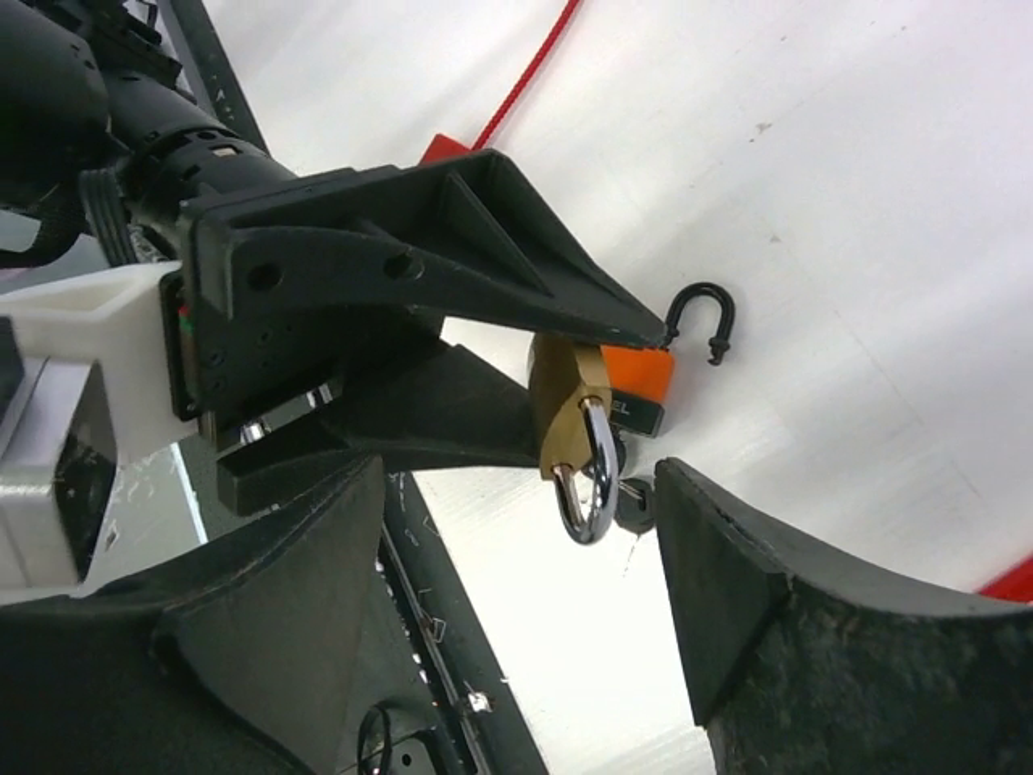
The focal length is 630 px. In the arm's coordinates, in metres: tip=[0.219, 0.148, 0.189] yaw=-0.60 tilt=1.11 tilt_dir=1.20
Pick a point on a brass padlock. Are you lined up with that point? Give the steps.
Brass padlock: at (568, 383)
Where the gripper would land if lowered vertically: (673, 494)
Gap right in the image ≈ 0.002 m
Gap up in the image ≈ 0.028 m
Image right, in the arm's axes = (cos(yaw), sin(yaw)) = (cos(-0.60), sin(-0.60)) = (0.825, -0.565)
Image up, in the arm's axes = (-sin(yaw), cos(yaw)) = (0.565, 0.825)
Move = gap right × image right + gap up × image up = 0.002 × (0.825, -0.565) + 0.028 × (0.565, 0.825) = (0.017, 0.022) m
Target = tip + move = (0.219, 0.148) + (0.017, 0.022) = (0.236, 0.170) m
Distance to move = √(0.017² + 0.022²) = 0.028 m
Lined up (within 0.02 m)? 0.028 ≥ 0.02, so no
